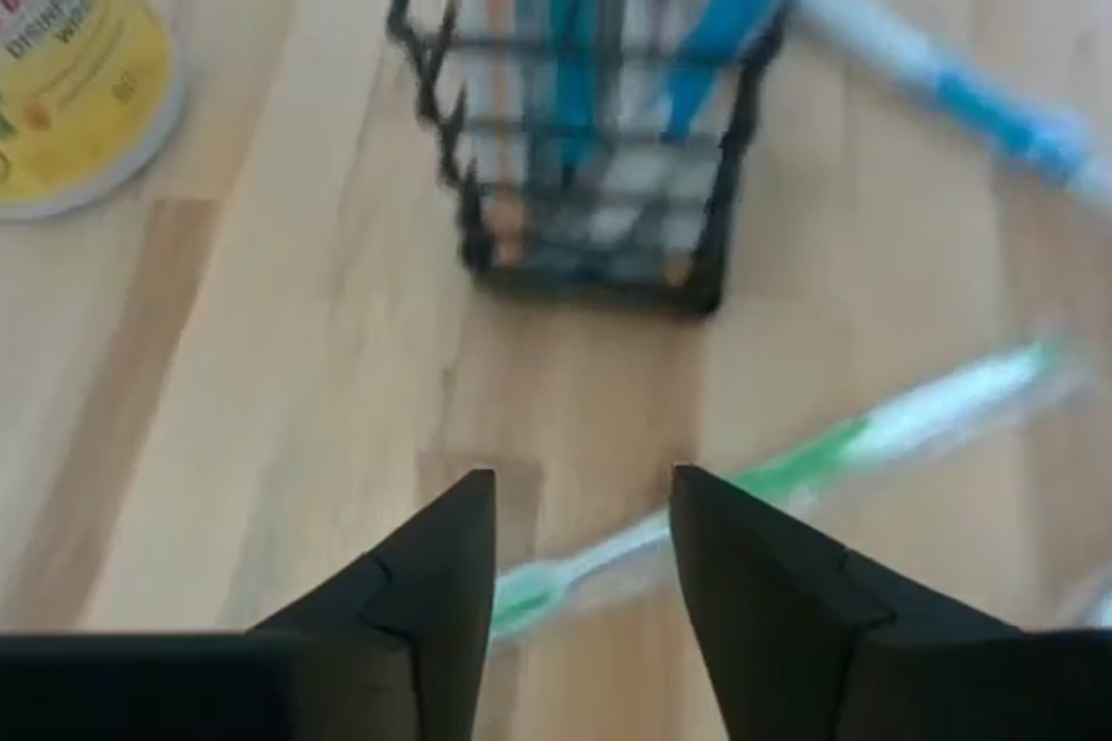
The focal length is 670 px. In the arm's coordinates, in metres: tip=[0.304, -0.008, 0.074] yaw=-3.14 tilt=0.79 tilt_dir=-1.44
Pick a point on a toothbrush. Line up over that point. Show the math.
Toothbrush: pixel (1030, 134)
Spot straight below the gripper: (606, 571)
Error right in the image ≈ 0.139 m
Error up in the image ≈ 0.129 m
Image right, in the arm's axes = (cos(yaw), sin(yaw)) = (cos(-3.14), sin(-3.14)) = (-1.000, -0.002)
Image up, in the arm's axes = (-sin(yaw), cos(yaw)) = (0.002, -1.000)
Move = error right × image right + error up × image up = 0.139 × (-1.000, -0.002) + 0.129 × (0.002, -1.000) = (-0.139, -0.129) m
Target = tip + move = (0.304, -0.008) + (-0.139, -0.129) = (0.165, -0.137) m
Length of the move = √((-0.139)² + (-0.129)²) = 0.190 m
Already lined up (within 0.02 m)? 0.190 ≥ 0.02, so no
